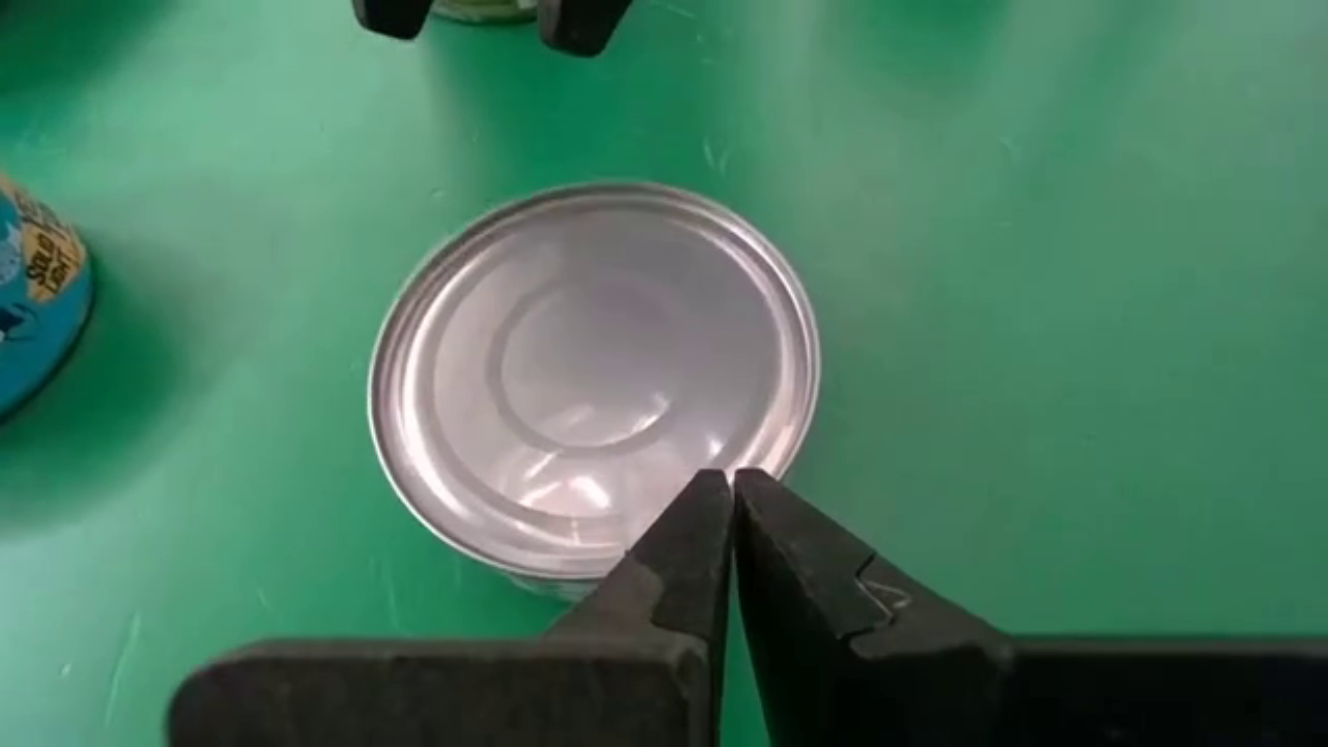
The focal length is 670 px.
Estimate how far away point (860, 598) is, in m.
0.06
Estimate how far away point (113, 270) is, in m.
0.18
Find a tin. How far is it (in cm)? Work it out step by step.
Pixel: (596, 353)
Opposite edges: (394, 484), (781, 258)
Span in pixels = √((781 - 394)² + (484 - 258)²) = 448 px
Actual span ≈ 8.6 cm
Distance from the camera = focal length × actual span / span in pixels = 670 × 8.6 / 448 = 12.9 cm
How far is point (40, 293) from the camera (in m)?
0.16
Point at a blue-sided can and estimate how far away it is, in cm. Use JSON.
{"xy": [44, 256], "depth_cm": 16.5}
